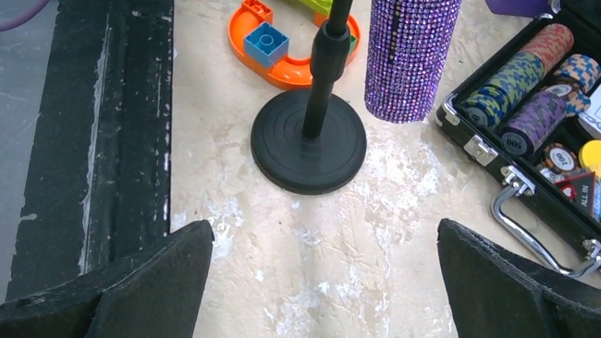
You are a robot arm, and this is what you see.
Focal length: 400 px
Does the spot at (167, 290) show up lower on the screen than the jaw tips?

Yes.

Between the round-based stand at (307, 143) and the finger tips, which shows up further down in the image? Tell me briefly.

In the image, the finger tips appear further down.

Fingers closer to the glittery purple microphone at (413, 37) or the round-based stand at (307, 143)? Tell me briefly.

I'd say the glittery purple microphone.

